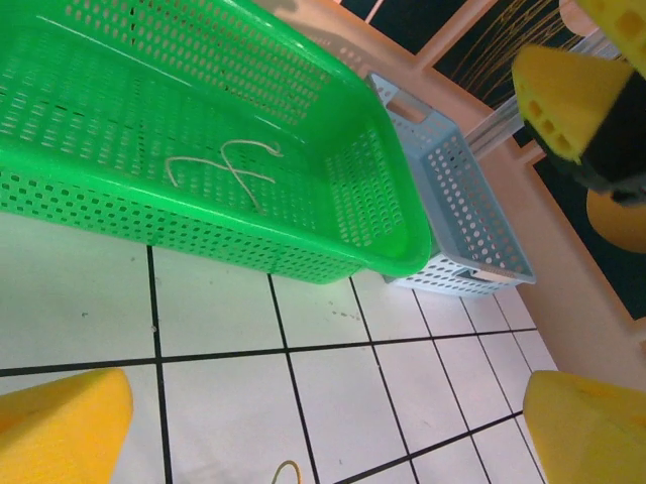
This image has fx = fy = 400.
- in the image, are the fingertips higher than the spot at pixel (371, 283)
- No
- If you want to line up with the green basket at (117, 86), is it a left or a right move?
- Left
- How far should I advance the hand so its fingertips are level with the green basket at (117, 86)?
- Around 29.7 centimeters
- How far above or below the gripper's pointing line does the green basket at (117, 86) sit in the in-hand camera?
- 4.3 centimeters up
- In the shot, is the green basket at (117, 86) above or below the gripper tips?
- Above
